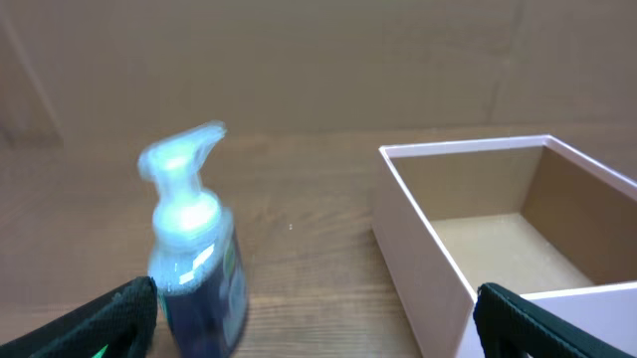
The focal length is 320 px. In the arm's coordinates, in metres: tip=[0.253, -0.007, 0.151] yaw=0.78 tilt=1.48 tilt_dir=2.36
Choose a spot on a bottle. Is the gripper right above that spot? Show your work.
Bottle: at (195, 269)
Going straight down, the gripper lands: below the image
Error right in the image ≈ -0.076 m
Error up in the image ≈ 0.074 m
Image right, in the arm's axes = (cos(yaw), sin(yaw)) = (cos(0.78), sin(0.78)) = (0.711, 0.703)
Image up, in the arm's axes = (-sin(yaw), cos(yaw)) = (-0.703, 0.711)
Move = error right × image right + error up × image up = -0.076 × (0.711, 0.703) + 0.074 × (-0.703, 0.711) = (-0.106, -0.001) m
Goal = tip + move = (0.253, -0.007) + (-0.106, -0.001) = (0.147, -0.008) m
Length of the move = √((-0.106)² + (-0.001)²) = 0.106 m
Lined up (within 0.02 m)? 0.106 ≥ 0.02, so no
